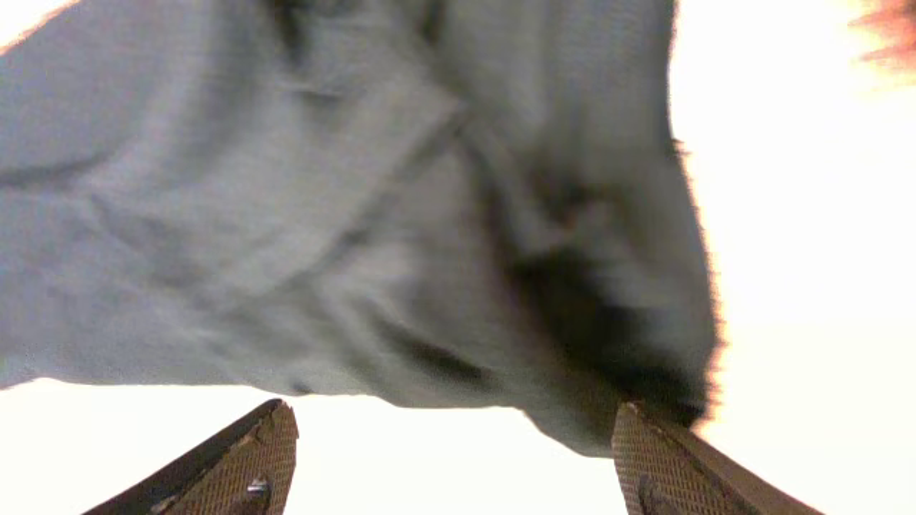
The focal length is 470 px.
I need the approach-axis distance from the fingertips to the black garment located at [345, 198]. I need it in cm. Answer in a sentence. In the pointing direction, the distance still to close between the jaws and the black garment is 10.8 cm.
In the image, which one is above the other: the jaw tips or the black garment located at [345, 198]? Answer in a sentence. The black garment located at [345, 198] appears above the jaw tips in the image.
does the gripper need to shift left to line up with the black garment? yes
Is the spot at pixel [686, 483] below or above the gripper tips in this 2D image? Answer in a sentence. In the 2D image, the spot at pixel [686, 483] is below the gripper tips.
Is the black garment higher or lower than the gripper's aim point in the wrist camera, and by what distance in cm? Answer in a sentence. In the gripper frame, the vertical correction needed to align with the black garment is 1.4 cm up.
